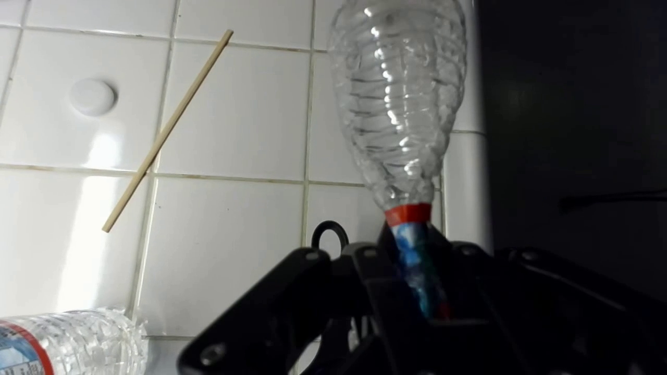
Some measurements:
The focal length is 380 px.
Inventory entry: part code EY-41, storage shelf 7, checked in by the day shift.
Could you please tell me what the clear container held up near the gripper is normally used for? It is normally used for holding water or another drink.
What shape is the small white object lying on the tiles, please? Round, like a disc
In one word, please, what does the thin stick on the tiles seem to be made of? Wood
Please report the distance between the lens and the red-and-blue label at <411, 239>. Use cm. about 13.3 centimeters
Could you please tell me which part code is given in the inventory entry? EY-41
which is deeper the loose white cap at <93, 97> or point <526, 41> point <526, 41>
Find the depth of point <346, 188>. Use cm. about 29.3 centimeters
